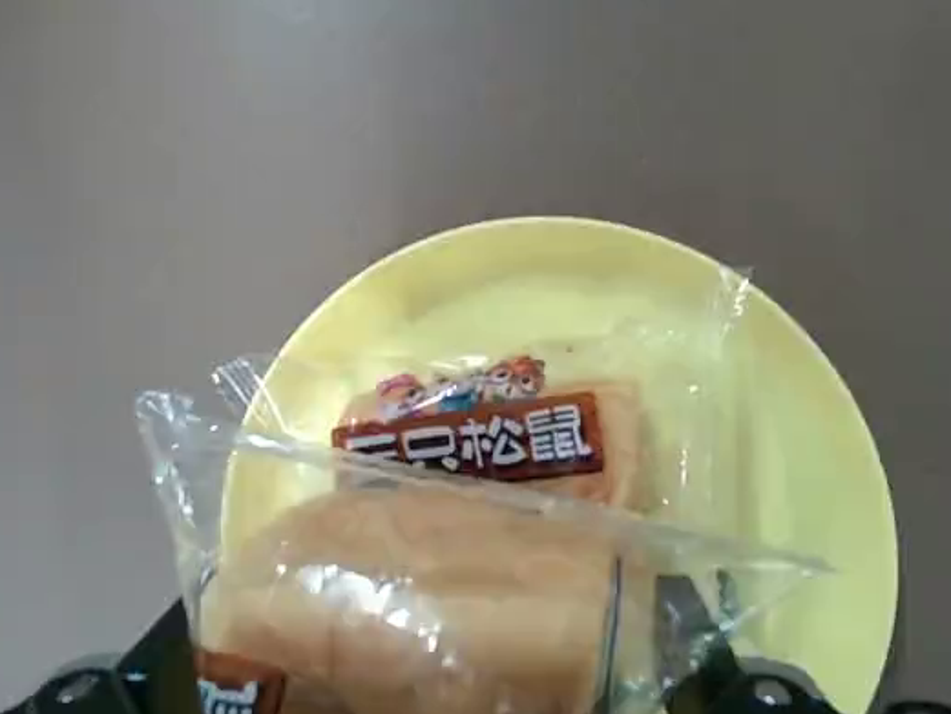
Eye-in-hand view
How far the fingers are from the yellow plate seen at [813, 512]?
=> Straight-line range from the fingertips to the yellow plate seen at [813, 512]: 4.1 inches.
